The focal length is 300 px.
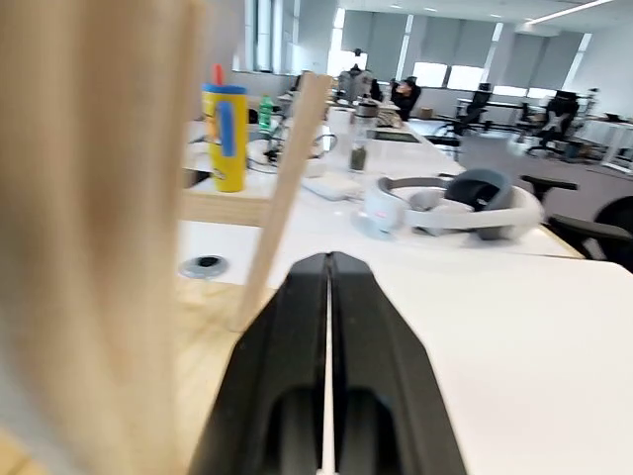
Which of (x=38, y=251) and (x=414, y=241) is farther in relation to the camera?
(x=414, y=241)

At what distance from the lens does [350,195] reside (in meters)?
0.687

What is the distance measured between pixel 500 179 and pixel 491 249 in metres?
0.128

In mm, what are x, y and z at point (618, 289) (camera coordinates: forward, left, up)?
(417, -419, -53)

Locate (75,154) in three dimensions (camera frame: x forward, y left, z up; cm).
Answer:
(6.9, 5.7, 2.2)

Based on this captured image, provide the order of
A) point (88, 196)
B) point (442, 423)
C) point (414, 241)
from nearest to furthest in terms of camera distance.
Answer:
point (442, 423) → point (88, 196) → point (414, 241)

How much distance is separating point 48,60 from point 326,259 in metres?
0.077

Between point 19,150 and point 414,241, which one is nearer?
point 19,150

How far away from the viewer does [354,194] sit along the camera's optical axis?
694 millimetres

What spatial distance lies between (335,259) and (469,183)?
0.610 meters

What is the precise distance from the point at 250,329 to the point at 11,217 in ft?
0.183

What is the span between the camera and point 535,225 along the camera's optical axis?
19.86 inches

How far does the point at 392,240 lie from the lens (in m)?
0.510

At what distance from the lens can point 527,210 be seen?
1.609ft

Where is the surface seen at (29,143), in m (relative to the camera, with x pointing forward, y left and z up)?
(0.060, 0.059, 0.022)

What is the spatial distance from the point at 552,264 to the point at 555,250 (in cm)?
6.2

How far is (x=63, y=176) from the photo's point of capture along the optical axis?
68 mm

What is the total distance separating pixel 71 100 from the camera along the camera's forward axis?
0.064 m

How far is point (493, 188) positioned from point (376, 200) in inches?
9.37

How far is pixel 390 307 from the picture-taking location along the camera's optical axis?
0.232ft

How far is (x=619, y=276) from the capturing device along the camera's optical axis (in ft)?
1.476

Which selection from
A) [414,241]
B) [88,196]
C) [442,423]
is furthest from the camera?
[414,241]
